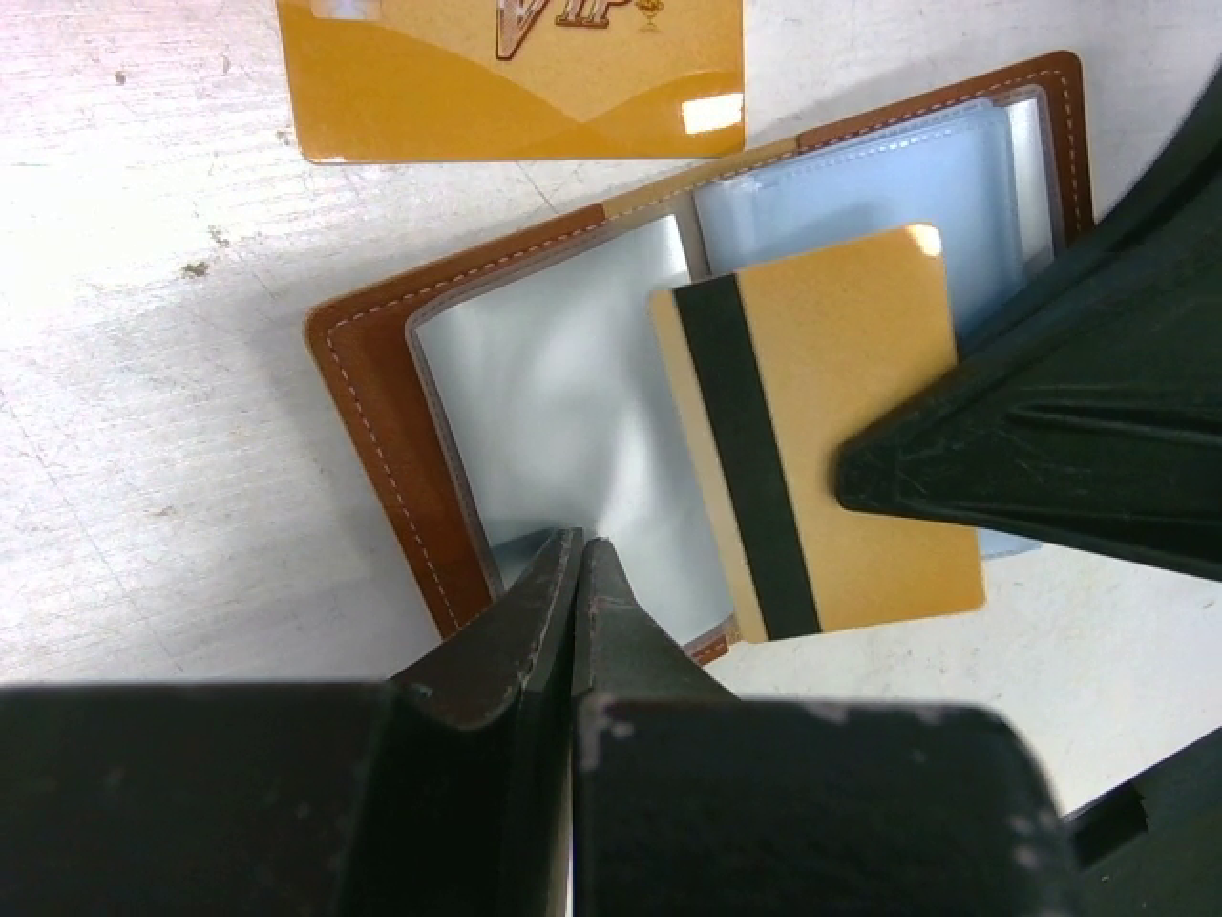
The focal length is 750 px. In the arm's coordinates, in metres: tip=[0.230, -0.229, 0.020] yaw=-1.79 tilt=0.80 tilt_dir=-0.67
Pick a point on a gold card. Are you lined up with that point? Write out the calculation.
Gold card: at (396, 81)
Spot straight below the gripper: (569, 543)
Offset right in the image ≈ -0.031 m
Offset up in the image ≈ 0.084 m
Image right, in the arm's axes = (cos(yaw), sin(yaw)) = (cos(-1.79), sin(-1.79)) = (-0.217, -0.976)
Image up, in the arm's axes = (-sin(yaw), cos(yaw)) = (0.976, -0.217)
Move = offset right × image right + offset up × image up = -0.031 × (-0.217, -0.976) + 0.084 × (0.976, -0.217) = (0.089, 0.012) m
Goal = tip + move = (0.230, -0.229) + (0.089, 0.012) = (0.319, -0.217) m
Distance to move = √(0.089² + 0.012²) = 0.090 m
Lined up (within 0.02 m)? 0.090 ≥ 0.02, so no
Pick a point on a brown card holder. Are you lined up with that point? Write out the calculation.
Brown card holder: at (354, 333)
Spot straight below the gripper: (569, 543)
Offset right in the image ≈ -0.040 m
Offset up in the image ≈ 0.042 m
Image right, in the arm's axes = (cos(yaw), sin(yaw)) = (cos(-1.79), sin(-1.79)) = (-0.217, -0.976)
Image up, in the arm's axes = (-sin(yaw), cos(yaw)) = (0.976, -0.217)
Move = offset right × image right + offset up × image up = -0.040 × (-0.217, -0.976) + 0.042 × (0.976, -0.217) = (0.050, 0.030) m
Goal = tip + move = (0.230, -0.229) + (0.050, 0.030) = (0.280, -0.199) m
Distance to move = √(0.050² + 0.030²) = 0.058 m
Lined up (within 0.02 m)? 0.058 ≥ 0.02, so no
